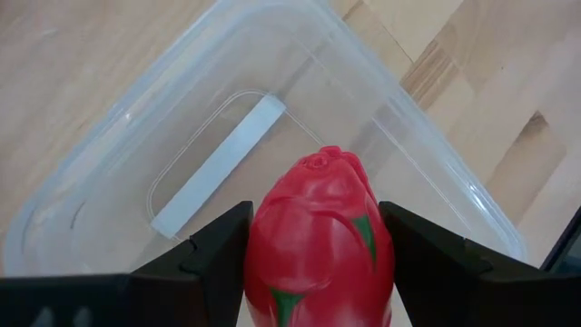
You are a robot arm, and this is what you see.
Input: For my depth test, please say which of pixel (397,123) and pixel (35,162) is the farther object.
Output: pixel (397,123)
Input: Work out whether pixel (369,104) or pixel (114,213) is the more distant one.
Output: pixel (369,104)
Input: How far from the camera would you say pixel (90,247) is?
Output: 12.7 cm
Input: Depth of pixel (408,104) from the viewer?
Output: 16.7 cm
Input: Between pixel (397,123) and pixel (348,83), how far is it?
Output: 3.8 cm
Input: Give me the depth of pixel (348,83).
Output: 15.5 cm
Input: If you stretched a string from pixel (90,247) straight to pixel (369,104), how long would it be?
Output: 15.0 cm
